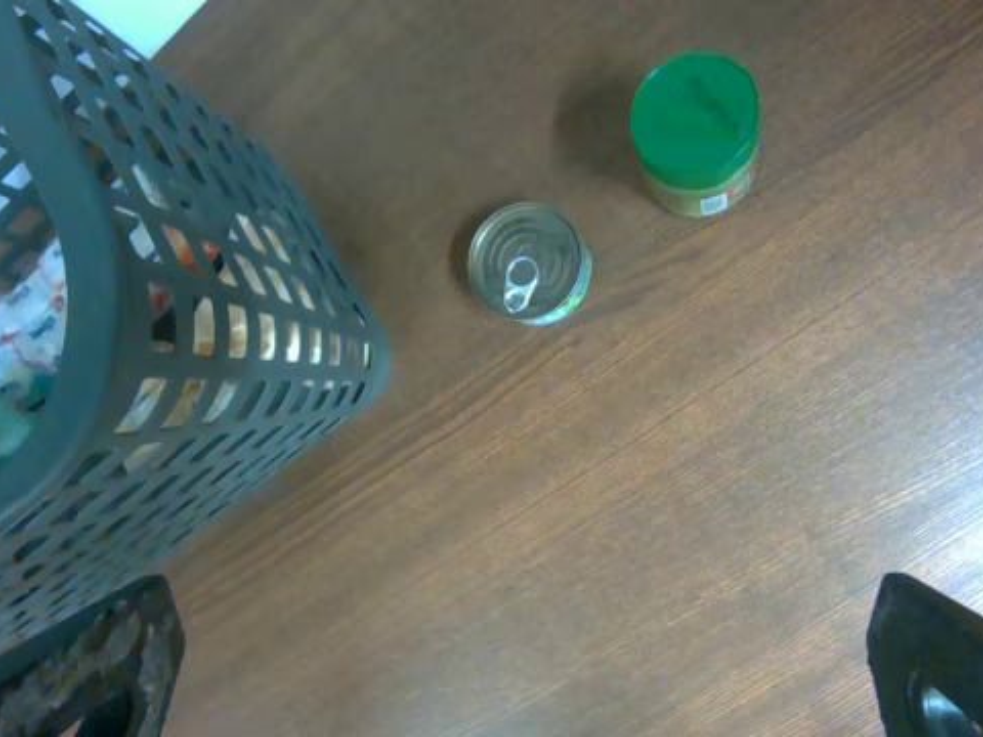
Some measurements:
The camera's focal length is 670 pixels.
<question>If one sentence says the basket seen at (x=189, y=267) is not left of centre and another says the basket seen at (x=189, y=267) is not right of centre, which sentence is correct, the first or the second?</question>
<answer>the second</answer>
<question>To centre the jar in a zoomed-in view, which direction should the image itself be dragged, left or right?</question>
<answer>left</answer>
